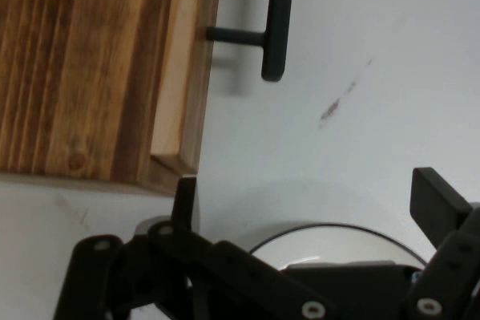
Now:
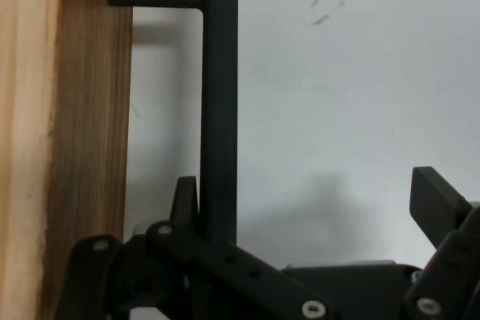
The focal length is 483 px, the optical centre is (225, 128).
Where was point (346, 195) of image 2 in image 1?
out of view
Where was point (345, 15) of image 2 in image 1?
out of view
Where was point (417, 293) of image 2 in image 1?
on the gripper
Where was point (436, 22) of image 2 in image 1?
out of view
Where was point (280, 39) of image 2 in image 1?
out of view
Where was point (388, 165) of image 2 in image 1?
out of view
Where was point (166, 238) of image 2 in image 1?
on the gripper
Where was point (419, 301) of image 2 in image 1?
on the gripper
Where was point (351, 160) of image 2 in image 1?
out of view
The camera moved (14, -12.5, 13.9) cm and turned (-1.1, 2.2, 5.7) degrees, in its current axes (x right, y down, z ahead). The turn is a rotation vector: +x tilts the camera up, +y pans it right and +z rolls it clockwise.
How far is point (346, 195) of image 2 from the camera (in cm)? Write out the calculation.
Same point in image 1: out of view, so can't triangulate
Depth ≈ 25.2 cm
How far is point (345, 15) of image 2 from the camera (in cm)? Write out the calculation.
Same point in image 1: out of view, so can't triangulate
Depth ≈ 27.0 cm
